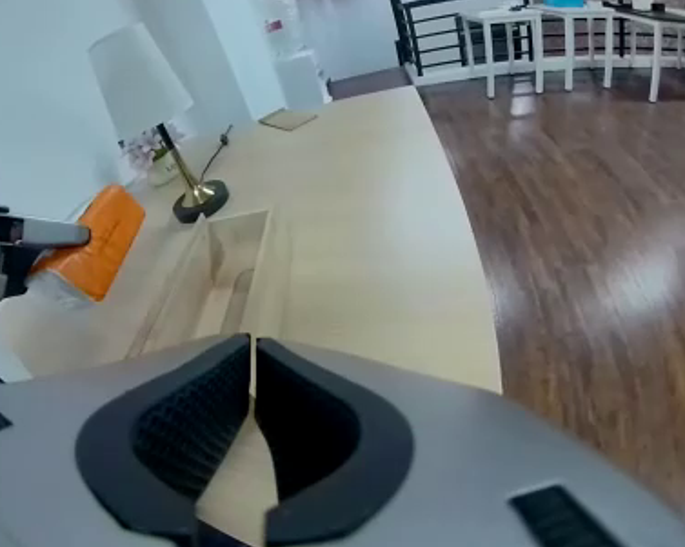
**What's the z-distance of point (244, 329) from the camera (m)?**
The camera is 0.213m from point (244, 329).

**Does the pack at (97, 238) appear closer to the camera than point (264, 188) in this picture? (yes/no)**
Yes

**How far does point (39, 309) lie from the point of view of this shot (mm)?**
Depth: 361mm.

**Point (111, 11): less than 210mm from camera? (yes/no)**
No

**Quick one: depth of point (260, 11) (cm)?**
117.0cm or so.

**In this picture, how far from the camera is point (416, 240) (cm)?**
Somewhere near 35.3cm.

